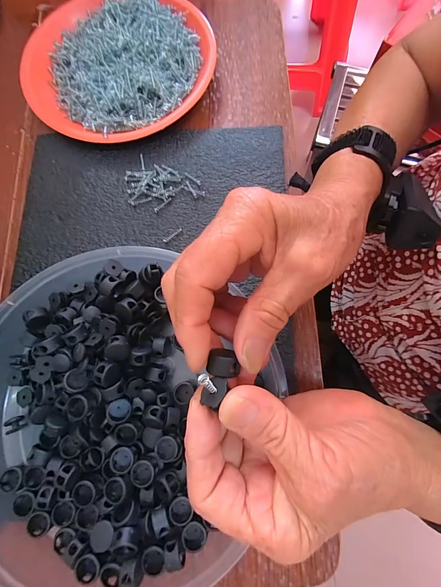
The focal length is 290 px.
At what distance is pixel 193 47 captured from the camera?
0.288m

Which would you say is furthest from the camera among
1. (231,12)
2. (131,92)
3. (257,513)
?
(231,12)

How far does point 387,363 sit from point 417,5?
532 mm

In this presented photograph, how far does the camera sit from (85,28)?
0.309 metres

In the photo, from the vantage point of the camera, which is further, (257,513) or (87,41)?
(87,41)

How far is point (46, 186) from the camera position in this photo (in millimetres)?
294

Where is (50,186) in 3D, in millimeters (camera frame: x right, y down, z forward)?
(-163, -106, 293)

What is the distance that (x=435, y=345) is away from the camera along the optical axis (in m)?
0.241

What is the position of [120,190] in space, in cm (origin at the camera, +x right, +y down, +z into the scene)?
(-9.4, -10.1, 28.3)

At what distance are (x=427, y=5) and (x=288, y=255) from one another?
0.556 metres

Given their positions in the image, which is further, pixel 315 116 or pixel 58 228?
pixel 315 116

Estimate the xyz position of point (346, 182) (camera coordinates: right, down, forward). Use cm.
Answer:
(7.6, -6.7, 16.3)

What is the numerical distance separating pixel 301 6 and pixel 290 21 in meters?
0.052

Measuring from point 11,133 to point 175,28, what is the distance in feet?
0.679

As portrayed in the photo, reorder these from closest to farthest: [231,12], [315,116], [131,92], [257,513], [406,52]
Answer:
[257,513], [406,52], [131,92], [231,12], [315,116]

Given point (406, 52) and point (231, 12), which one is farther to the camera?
point (231, 12)

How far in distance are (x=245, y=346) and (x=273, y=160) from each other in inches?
8.11

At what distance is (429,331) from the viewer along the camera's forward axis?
0.241 metres

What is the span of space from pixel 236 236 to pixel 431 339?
0.225m

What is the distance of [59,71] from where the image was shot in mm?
310

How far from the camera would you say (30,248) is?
28.2 centimetres

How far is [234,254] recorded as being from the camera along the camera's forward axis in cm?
12.7

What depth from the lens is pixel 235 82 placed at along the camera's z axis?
0.995 feet
